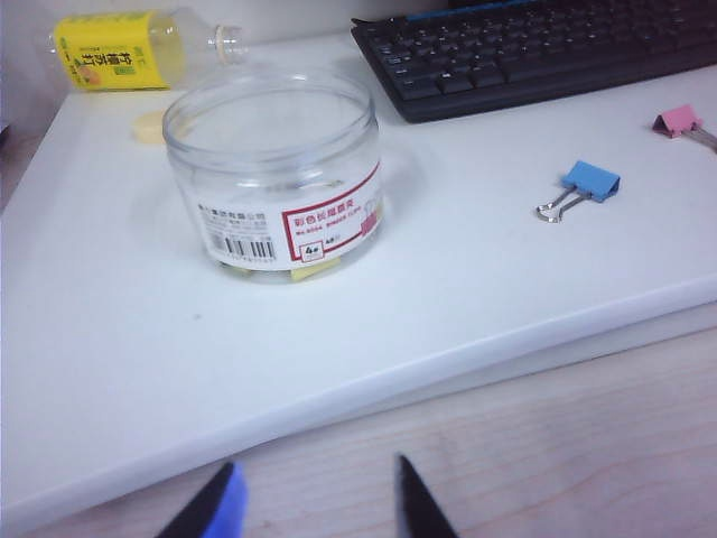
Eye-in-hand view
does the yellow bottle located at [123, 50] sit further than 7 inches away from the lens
Yes.
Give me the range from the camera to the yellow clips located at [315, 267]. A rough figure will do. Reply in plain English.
About 9 inches.
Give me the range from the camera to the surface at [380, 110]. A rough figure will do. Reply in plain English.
I'd estimate 15 inches.
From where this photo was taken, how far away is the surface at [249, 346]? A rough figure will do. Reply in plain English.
It's 8 inches away.
